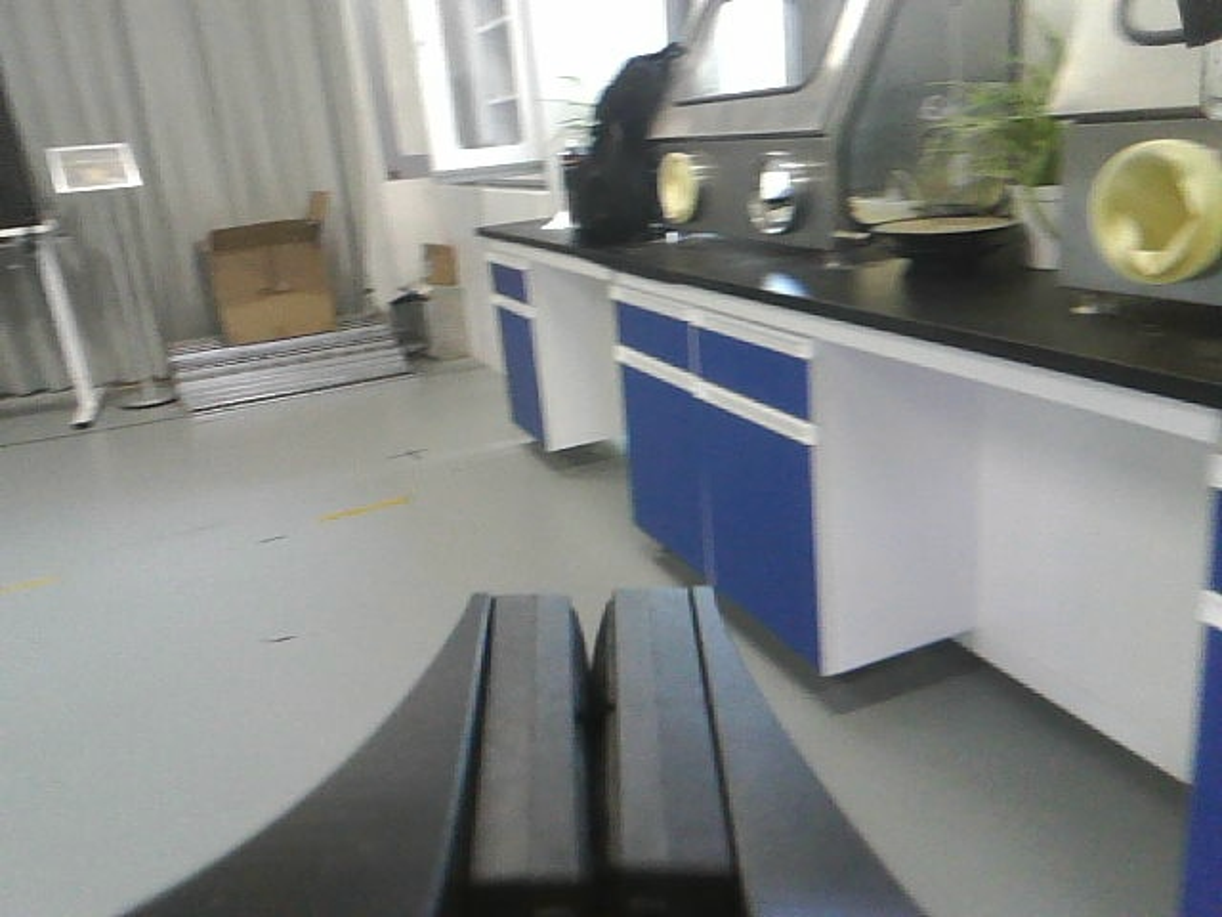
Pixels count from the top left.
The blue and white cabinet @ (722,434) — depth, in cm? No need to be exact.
Approximately 180 cm.

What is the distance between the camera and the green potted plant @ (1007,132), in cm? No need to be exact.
Approximately 141 cm.

